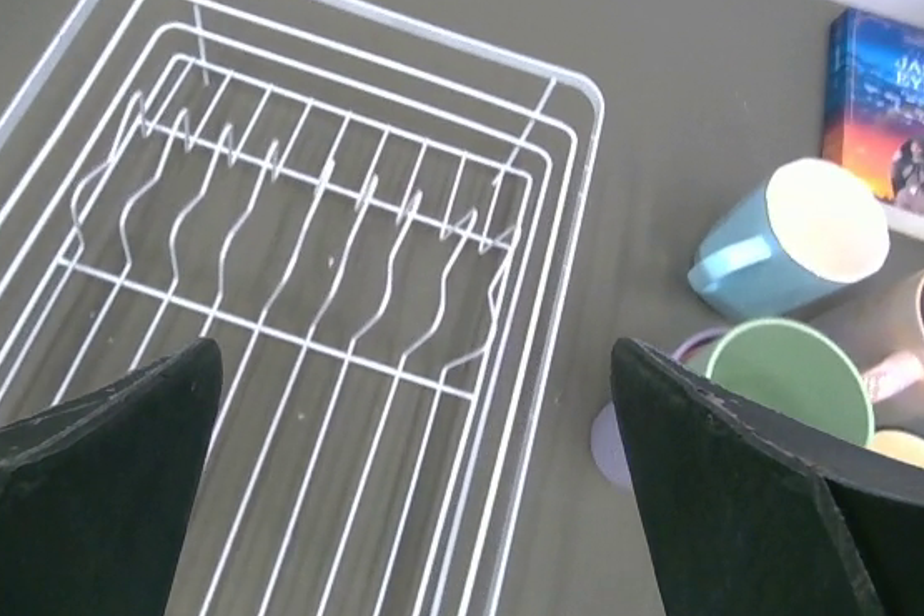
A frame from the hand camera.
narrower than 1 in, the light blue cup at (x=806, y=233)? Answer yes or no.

no

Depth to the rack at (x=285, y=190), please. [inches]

18.1

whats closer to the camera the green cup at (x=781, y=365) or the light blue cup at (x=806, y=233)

green cup

